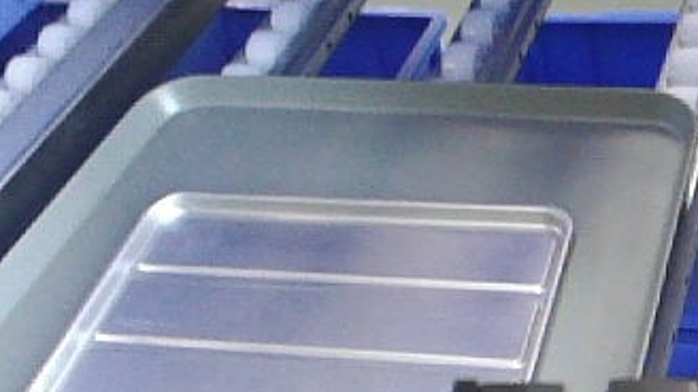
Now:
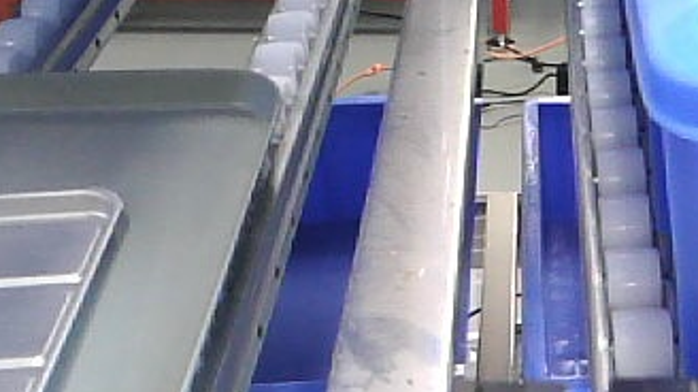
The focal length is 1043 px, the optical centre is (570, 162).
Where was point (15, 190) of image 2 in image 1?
[490, 194]
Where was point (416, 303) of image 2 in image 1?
out of view
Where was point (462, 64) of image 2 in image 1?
out of view
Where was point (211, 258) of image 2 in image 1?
[641, 283]
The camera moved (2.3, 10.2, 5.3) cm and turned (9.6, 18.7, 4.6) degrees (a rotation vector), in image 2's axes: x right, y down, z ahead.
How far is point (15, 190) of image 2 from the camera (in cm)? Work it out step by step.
Match in image 1: (490, 194)
Lens distortion: small
Corrected for the turn = (490, 194) rotated by (-9.6, -18.7, -4.6) degrees = (130, 405)
Shift in y = 405 - 190 = 215 px
Pixels from centre = 405 - 162 = 243 px
Depth = (focal length * move down - pixels from centre * move ahead) / shift = (1043 * 10.2 - 243 * 5.3) / 215 = (10638.6 - 1287.9) / 215 = 9350.7 / 215 = 43.5 cm
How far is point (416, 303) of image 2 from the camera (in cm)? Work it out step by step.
Match in image 1: out of view, so can't triangulate
Depth: about 35.6 cm
